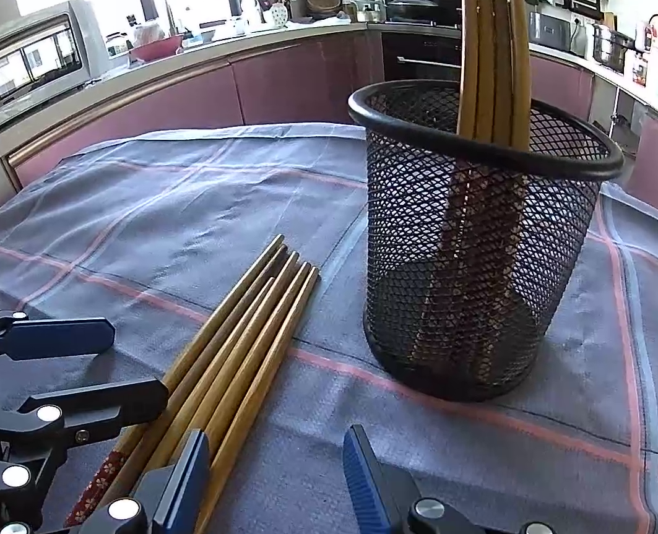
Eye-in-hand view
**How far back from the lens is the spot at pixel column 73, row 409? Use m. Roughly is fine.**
0.10

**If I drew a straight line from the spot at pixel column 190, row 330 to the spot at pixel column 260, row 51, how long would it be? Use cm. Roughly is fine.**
126

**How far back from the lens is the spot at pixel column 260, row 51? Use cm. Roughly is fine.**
114

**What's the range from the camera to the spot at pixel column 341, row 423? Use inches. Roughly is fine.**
5

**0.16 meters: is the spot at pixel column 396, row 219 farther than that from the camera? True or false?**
false

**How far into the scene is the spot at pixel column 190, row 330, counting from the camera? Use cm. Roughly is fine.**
17

